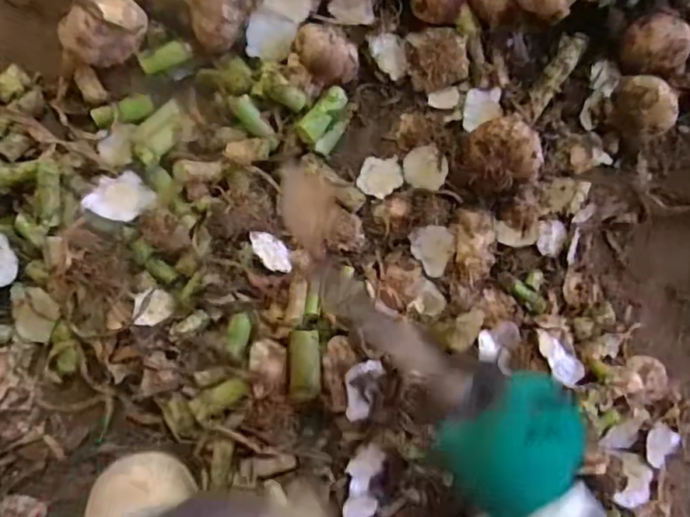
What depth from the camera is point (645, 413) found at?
48.9 centimetres

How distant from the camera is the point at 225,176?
46.3cm

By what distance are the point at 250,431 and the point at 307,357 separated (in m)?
0.074

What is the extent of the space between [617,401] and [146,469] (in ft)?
1.299

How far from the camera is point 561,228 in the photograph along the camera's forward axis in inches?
19.22

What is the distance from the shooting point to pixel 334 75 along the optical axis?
1.530 feet

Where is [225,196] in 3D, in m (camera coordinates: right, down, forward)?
(-0.098, -0.052, 0.463)

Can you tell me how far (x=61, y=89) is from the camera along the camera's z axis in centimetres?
48.1

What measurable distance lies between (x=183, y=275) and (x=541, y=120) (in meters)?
0.339

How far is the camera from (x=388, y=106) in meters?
0.499

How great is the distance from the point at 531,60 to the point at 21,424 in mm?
538

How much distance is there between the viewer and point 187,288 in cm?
46.3

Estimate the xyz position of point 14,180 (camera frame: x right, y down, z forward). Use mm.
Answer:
(-262, -62, 452)

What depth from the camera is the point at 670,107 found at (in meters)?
0.464

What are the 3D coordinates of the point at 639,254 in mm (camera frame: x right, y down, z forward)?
(273, -4, 510)

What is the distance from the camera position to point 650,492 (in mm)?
483

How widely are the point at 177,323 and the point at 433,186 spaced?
0.247 m

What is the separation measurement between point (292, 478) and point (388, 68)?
0.358 metres
